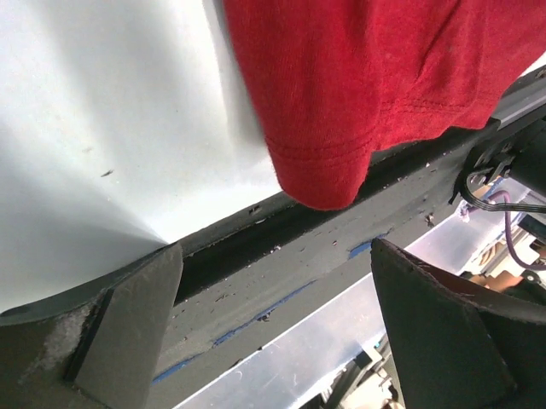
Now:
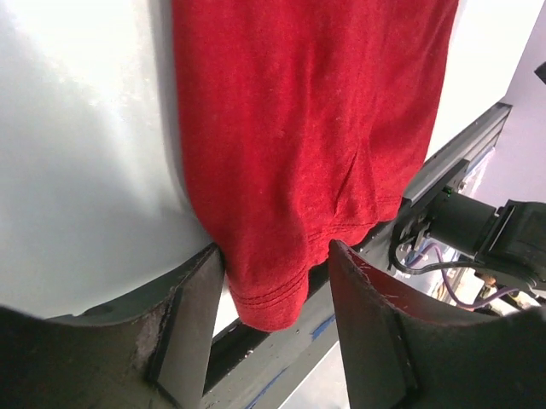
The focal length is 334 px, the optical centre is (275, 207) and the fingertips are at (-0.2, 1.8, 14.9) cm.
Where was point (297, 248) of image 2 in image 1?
[369, 96]
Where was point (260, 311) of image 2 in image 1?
[308, 173]
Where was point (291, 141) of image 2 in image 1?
out of view
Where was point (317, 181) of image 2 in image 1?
[408, 9]
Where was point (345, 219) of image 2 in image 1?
[429, 91]
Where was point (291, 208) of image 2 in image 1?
[365, 37]
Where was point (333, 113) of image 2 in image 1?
out of view
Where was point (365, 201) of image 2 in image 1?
[465, 66]
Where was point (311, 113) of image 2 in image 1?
out of view
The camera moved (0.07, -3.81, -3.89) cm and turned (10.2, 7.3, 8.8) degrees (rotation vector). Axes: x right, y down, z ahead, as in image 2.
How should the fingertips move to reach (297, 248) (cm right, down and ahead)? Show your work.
Same point in image 1: (369, 96)
Lens distortion: small
Corrected for the turn = (369, 96) rotated by (-10.2, -7.3, -8.8) degrees = (309, 152)
Disparity in y = 152 - 248 = -96 px
Pixels from centre = 152 - 207 = -55 px
Depth = (focal length × move down - pixels from centre × move ahead) / disparity = (334 × (-3.81) - (-55) × (-3.89)) / (-96) = (-1272.54 - 213.95) / (-96) = -1486.49 / (-96) = 15.5 cm
Right of the camera = (x - centre x) × depth / focal length = (297 - 275) × 15.5 / 334 = 1.0 cm
Down from the camera = (y - centre y) × depth / focal length = (248 - 207) × 15.5 / 334 = 1.9 cm
From the fingertips = (right, down, depth) - fingertips = (1.0, 1.9, 15.5) - (-0.2, 1.8, 14.9) = (1.2, 0.1, 0.6) cm
Would closing now pinch that exact spot? yes
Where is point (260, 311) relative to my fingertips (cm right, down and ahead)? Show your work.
Same point in image 1: (308, 173)
Lens distortion: small
Corrected for the turn = (308, 173) rotated by (-10.2, -7.3, -8.8) degrees = (264, 231)
Disparity in y = 231 - 311 = -80 px
Pixels from centre = 231 - 207 = 24 px
Depth = (focal length × move down - pixels from centre × move ahead) / disparity = (334 × (-3.81) - 24 × (-3.89)) / (-80) = (-1272.54 - (-93.36)) / (-80) = -1179.18 / (-80) = 14.7 cm
Right of the camera = (x - centre x) × depth / focal length = (260 - 275) × 14.7 / 334 = -0.7 cm
Down from the camera = (y - centre y) × depth / focal length = (311 - 207) × 14.7 / 334 = 4.6 cm
From the fingertips = (right, down, depth) - fingertips = (-0.7, 4.6, 14.7) - (-0.2, 1.8, 14.9) = (-0.5, 2.8, -0.2) cm
Would closing now pinch that exact spot? maybe
